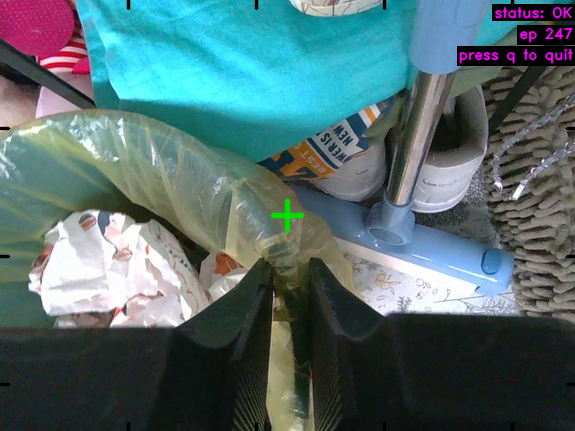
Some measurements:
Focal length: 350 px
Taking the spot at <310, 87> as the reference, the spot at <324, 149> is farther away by 0.026 m.
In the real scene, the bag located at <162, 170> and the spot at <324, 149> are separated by 0.087 m, point to point.
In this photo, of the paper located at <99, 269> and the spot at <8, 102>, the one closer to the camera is the paper located at <99, 269>.
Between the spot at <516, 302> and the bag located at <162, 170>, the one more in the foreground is the bag located at <162, 170>.
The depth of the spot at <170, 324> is 0.187 m.
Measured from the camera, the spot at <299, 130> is 0.177 m away.
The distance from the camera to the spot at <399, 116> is 0.188 m.
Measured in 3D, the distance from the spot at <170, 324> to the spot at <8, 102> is 0.436 m.
